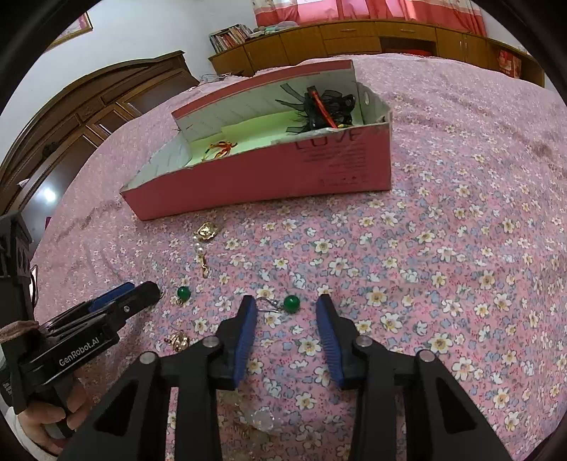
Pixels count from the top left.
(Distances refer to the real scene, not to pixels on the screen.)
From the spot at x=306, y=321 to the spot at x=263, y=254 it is 6 cm.
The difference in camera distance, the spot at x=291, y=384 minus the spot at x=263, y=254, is -6 cm.
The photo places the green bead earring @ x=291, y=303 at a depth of 11 cm.
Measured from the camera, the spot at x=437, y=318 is 8 cm away.
